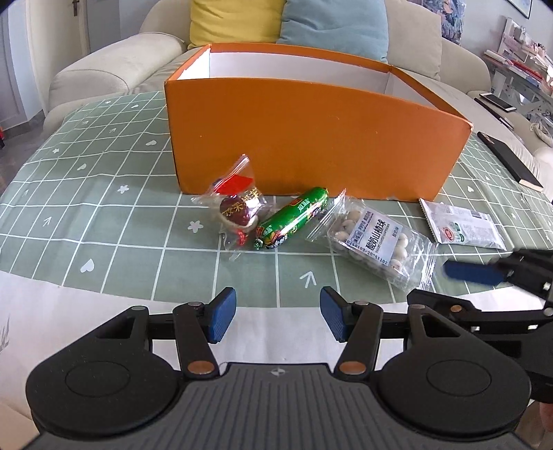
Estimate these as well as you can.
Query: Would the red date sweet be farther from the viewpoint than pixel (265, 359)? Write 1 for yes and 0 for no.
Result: 1
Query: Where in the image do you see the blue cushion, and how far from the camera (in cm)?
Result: (331, 24), 73.0 centimeters
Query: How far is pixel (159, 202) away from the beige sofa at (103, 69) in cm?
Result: About 58.2 centimeters
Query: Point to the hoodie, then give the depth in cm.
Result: Not visible
